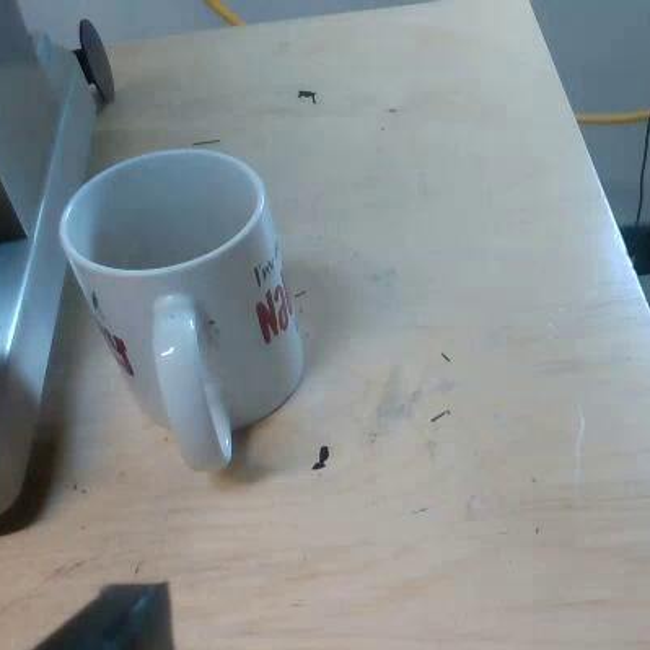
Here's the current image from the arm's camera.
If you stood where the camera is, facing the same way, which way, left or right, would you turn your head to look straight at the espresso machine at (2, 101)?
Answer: Left
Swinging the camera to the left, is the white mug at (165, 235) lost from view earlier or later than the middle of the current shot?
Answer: Later
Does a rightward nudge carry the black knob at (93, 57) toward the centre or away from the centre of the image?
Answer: Toward the centre
